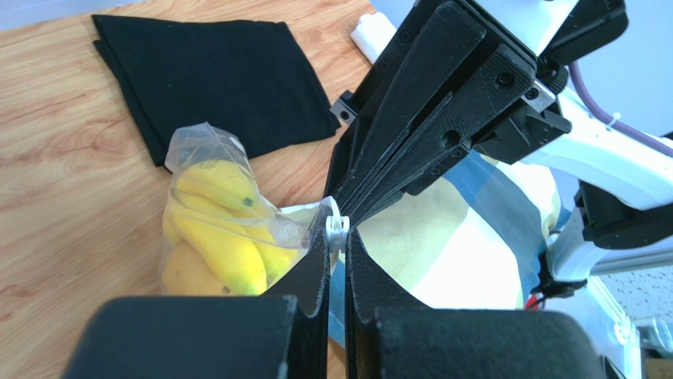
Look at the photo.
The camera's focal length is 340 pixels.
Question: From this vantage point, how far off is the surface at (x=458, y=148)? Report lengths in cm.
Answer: 18.7cm

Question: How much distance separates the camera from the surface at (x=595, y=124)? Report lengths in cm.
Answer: 29.6cm

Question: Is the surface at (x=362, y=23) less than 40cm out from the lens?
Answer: no

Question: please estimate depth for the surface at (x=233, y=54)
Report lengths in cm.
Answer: 50.9cm

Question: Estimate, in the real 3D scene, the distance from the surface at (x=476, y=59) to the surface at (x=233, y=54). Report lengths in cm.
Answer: 44.7cm

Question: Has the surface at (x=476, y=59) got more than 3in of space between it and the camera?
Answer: yes

